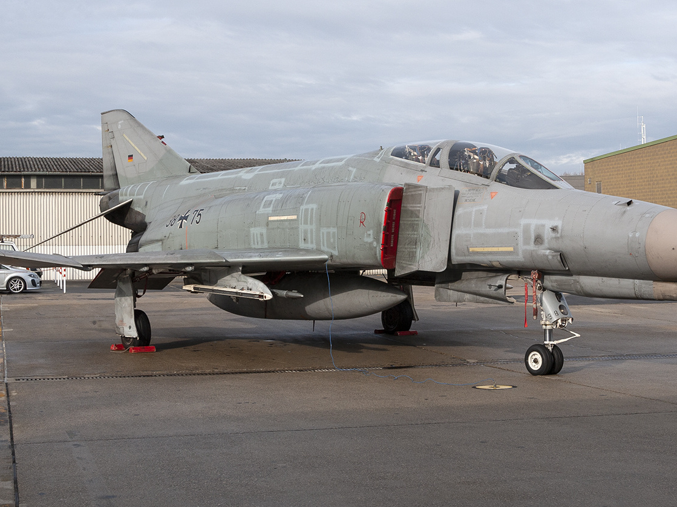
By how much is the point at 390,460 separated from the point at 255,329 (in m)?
10.2

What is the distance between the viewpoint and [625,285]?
8876mm

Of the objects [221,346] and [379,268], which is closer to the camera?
[379,268]

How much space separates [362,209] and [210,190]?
4641 mm

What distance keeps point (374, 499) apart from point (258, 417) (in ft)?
8.96

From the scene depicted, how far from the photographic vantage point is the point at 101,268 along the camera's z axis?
1167cm

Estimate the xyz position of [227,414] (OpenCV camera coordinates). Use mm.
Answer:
(-1041, 1516, 7295)

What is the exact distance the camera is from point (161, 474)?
5.22 metres

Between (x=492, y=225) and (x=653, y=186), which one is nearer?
(x=492, y=225)

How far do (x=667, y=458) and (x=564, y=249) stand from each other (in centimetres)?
365

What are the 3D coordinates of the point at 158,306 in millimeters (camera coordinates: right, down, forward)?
(-5084, 1508, 21965)

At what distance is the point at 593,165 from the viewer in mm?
57946

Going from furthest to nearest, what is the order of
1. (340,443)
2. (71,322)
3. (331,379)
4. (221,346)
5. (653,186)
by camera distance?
(653,186)
(71,322)
(221,346)
(331,379)
(340,443)

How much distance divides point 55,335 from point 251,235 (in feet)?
17.4

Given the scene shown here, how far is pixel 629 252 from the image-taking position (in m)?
8.22

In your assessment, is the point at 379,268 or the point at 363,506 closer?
the point at 363,506

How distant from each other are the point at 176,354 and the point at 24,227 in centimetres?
3439

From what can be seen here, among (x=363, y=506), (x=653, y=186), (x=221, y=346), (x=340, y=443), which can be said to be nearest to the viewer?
(x=363, y=506)

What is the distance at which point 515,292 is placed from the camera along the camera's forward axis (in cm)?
2652

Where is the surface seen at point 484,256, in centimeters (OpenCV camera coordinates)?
(182, 4, 960)

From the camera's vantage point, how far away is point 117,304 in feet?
39.6

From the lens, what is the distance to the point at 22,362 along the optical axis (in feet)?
35.8

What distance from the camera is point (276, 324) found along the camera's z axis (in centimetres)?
1651
